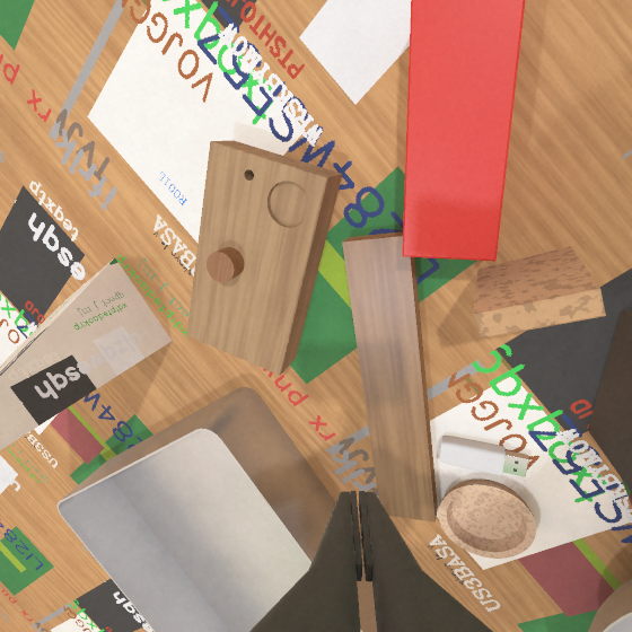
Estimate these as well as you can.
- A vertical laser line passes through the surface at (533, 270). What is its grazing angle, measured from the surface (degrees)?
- ~0 degrees
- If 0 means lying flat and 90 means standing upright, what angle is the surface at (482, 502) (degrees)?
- ~0 degrees
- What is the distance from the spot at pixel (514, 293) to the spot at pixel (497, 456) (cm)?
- ~11.5 cm
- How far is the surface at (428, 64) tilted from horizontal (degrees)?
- ~0 degrees
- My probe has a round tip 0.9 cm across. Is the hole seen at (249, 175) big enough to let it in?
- no
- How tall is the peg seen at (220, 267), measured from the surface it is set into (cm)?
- ~1.1 cm
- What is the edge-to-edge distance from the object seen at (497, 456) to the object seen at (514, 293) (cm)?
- ~9.0 cm
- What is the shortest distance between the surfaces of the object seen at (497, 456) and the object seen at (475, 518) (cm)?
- ~0.8 cm
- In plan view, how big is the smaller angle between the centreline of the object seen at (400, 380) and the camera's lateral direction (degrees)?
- ~80 degrees
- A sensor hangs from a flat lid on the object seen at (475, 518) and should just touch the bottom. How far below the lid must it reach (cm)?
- ~0.7 cm
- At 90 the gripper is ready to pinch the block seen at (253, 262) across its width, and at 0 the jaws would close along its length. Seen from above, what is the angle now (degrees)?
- ~76 degrees
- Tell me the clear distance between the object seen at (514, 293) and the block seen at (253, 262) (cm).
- ~8.0 cm
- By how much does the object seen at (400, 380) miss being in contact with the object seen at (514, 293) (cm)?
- ~3.1 cm
